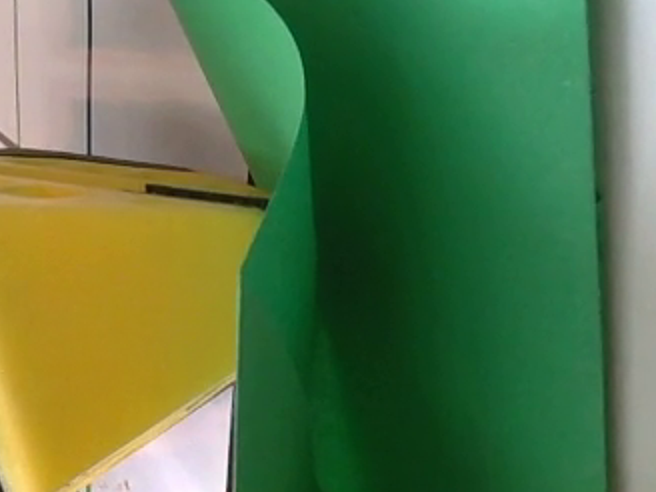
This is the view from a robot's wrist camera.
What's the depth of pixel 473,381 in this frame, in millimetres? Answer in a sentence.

From the viewpoint of this photo, pixel 473,381 is 83mm away.

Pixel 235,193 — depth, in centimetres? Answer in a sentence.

In this image, the depth of pixel 235,193 is roughly 11.2cm.

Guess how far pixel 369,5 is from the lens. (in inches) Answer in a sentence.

Pixel 369,5 is at a depth of 3.7in.

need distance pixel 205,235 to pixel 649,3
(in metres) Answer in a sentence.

Measured point to point, pixel 205,235 and pixel 649,3 are 0.048m apart.

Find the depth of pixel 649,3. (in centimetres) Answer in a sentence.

Relative to the camera, pixel 649,3 sits at a depth of 6.9cm.

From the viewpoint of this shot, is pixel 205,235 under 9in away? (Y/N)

Y.

